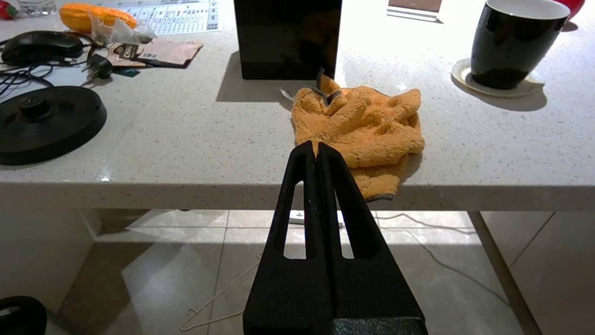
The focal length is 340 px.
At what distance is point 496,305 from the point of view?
3.723ft

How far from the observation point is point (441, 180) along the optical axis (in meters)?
0.340

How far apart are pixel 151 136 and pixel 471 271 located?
48.38 inches

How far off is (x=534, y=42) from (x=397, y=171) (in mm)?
253

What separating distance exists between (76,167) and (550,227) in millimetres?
1127

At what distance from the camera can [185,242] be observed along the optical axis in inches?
51.98

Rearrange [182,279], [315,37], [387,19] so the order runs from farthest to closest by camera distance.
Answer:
1. [182,279]
2. [387,19]
3. [315,37]

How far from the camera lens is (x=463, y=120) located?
0.418 metres

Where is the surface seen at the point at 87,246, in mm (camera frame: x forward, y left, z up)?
(1265, 810, -304)

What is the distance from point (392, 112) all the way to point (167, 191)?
0.817 feet

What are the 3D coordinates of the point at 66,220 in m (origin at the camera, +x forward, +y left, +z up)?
(1.153, 0.813, -0.188)

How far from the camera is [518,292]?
3.813ft

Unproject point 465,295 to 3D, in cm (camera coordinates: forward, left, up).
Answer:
(116.0, -57.4, -43.9)

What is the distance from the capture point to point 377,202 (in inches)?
12.95

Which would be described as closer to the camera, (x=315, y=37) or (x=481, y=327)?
(x=315, y=37)

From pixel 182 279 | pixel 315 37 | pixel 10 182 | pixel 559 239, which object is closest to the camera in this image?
pixel 10 182

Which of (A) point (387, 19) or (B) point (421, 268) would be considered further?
(B) point (421, 268)

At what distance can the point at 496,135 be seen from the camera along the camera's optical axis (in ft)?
1.300

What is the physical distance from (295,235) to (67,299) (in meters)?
0.845

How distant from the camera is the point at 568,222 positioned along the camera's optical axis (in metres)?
0.888

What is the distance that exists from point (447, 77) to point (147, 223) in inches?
50.03

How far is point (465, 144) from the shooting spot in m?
0.383

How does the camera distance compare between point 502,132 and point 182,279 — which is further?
point 182,279
